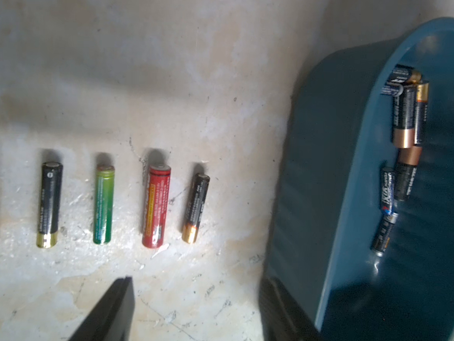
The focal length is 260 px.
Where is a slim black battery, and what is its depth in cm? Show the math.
Position in the image: (52, 167)
Endpoints: (46, 248), (52, 161)
Span in the image = √((52 − 46)² + (248 − 161)²) = 87 px
True span ≈ 4.5 cm
Distance = focal length × true span ÷ span in the image = 260 × 4.5 ÷ 87 = 13.4 cm
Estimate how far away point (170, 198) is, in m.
0.167
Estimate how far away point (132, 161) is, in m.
0.154
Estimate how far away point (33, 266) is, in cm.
14.8
